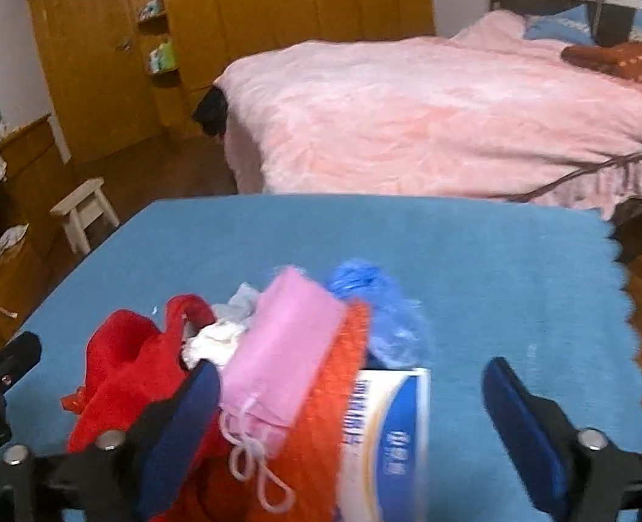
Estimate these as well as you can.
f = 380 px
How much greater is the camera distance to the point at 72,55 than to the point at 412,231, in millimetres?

Around 2136mm.

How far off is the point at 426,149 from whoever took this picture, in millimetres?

Around 559mm.

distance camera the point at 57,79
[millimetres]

Around 2536mm.

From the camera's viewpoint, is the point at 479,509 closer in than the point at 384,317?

Yes.

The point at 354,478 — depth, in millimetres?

Around 149mm.

